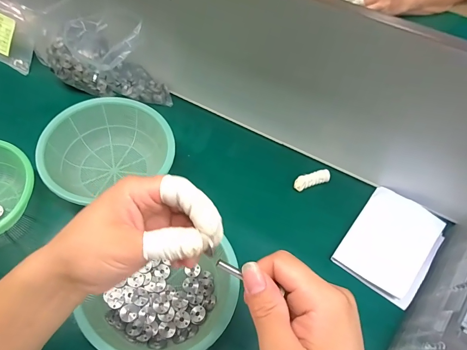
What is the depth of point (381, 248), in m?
0.434
